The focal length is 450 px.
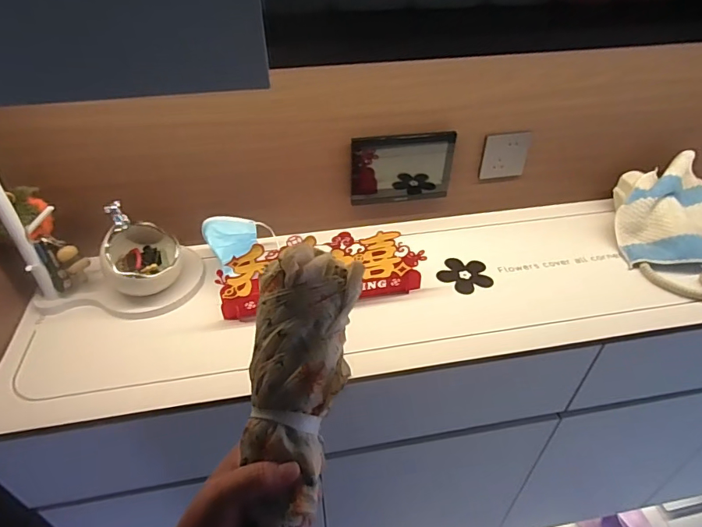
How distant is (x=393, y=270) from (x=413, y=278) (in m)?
0.04

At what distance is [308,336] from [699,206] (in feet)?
2.75

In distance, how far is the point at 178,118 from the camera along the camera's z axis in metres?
0.69

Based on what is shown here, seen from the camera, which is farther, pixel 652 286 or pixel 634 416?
pixel 634 416

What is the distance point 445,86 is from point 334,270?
0.45m

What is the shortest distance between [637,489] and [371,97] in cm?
147.7

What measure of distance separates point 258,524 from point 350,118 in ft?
1.88

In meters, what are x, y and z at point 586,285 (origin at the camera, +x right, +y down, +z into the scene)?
(0.405, 0.038, 0.771)

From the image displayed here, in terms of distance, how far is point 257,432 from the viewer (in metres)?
0.33

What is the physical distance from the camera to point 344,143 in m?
0.74

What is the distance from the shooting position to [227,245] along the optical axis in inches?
27.41

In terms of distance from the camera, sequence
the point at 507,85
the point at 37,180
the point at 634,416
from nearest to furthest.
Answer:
the point at 37,180 < the point at 507,85 < the point at 634,416

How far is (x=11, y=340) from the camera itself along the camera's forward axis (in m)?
0.64

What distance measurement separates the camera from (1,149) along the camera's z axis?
610 mm

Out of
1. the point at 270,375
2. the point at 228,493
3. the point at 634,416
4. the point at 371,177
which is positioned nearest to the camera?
the point at 228,493

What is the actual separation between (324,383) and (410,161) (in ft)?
2.41

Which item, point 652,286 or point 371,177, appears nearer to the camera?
point 652,286

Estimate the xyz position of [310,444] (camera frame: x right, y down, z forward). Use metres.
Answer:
(-0.029, 0.131, 0.325)

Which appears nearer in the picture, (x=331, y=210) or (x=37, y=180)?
(x=37, y=180)

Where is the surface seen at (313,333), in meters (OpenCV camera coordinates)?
(-0.030, 0.055, 0.352)

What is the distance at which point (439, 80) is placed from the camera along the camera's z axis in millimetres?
689

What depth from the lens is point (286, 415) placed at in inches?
13.08

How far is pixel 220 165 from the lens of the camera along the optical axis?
747mm
